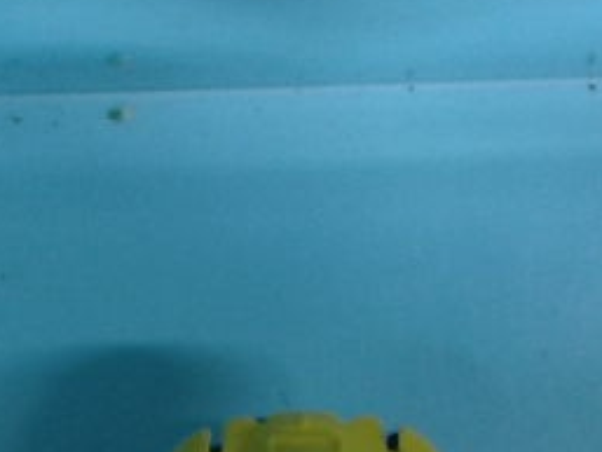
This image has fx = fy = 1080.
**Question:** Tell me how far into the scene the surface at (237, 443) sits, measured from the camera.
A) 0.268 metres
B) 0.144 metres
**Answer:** B

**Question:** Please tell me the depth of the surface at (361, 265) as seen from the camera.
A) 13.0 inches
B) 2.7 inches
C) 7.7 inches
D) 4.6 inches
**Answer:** C

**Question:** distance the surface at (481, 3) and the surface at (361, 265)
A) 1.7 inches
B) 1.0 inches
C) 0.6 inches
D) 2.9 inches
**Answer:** D

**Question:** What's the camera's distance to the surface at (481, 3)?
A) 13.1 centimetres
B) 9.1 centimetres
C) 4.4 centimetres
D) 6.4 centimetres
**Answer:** A

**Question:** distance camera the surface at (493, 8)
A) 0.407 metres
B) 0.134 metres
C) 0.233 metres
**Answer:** B

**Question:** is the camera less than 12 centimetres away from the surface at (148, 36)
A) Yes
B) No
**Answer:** B

